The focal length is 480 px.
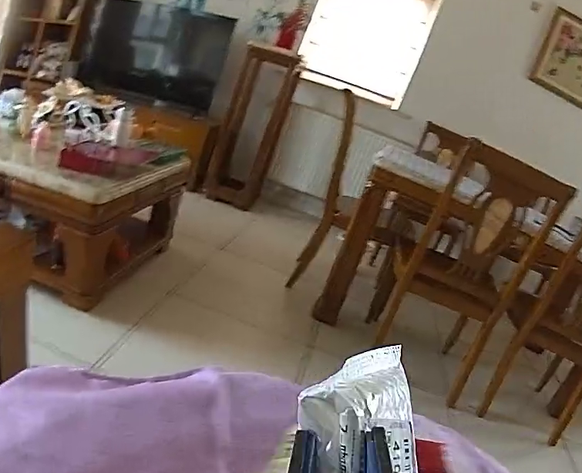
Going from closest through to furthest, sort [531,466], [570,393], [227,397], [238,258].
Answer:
[227,397] → [531,466] → [570,393] → [238,258]

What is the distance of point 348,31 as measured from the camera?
11.014 ft

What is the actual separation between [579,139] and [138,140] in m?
3.054

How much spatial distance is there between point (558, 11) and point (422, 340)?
8.855ft

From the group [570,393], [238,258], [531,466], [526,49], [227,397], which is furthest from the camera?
[526,49]

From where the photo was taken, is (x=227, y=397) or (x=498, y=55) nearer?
(x=227, y=397)

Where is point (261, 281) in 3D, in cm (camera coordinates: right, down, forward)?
(-14.3, 21.7, 232.1)

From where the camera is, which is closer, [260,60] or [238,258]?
[238,258]

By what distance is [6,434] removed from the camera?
27.7 centimetres

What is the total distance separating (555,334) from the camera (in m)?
1.695

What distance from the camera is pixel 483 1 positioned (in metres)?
3.038

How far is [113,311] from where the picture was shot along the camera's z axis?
5.613 ft

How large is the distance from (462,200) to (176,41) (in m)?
2.579

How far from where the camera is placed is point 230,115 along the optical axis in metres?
3.207

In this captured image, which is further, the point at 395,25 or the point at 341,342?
the point at 395,25

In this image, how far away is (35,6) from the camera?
3.350 meters

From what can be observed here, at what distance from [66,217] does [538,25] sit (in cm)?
331.7

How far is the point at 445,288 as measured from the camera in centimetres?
172.9

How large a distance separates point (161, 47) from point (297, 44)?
0.999m

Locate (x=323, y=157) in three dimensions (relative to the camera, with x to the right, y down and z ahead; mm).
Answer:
(226, -579, 3447)

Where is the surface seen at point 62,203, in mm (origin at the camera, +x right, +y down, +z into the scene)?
(-788, -142, 1521)

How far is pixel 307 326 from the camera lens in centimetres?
205.2

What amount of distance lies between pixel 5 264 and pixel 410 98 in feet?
10.104
